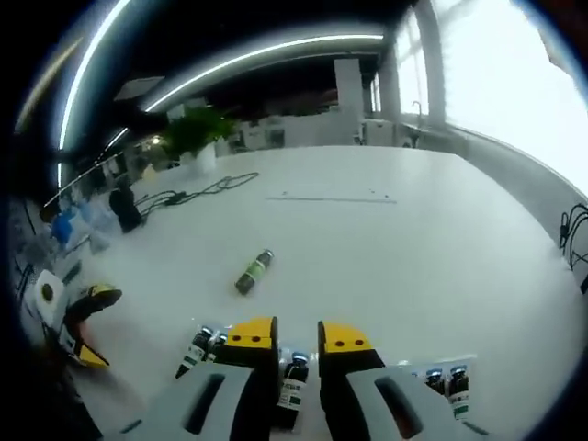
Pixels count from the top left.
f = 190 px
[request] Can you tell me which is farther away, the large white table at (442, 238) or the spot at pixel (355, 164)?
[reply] The spot at pixel (355, 164) sits farther back.
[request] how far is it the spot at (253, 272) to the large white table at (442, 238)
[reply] They're about 287 mm apart.
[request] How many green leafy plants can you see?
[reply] One
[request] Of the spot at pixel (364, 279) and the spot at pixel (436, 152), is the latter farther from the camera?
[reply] Yes
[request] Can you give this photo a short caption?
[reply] Robot gripper over small bottles on a white table
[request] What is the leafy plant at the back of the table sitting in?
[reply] A white pot
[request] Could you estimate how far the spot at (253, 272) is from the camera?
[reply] Approximately 227 mm.
